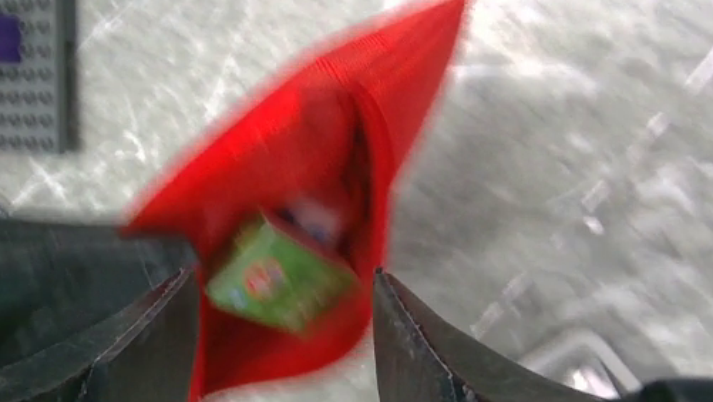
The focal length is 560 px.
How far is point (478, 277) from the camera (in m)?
0.312
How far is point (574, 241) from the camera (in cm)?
29.0
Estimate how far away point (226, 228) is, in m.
0.182
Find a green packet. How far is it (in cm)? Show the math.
Position in the image: (275, 281)
Opposite edges: (231, 252), (323, 310)
Size in the image = √((323 - 231)² + (310 - 252)²) = 109 px
Physical size ≈ 3.8 cm
Distance = focal length · physical size / size in the image = 560 · 3.8 / 109 = 19.5 cm
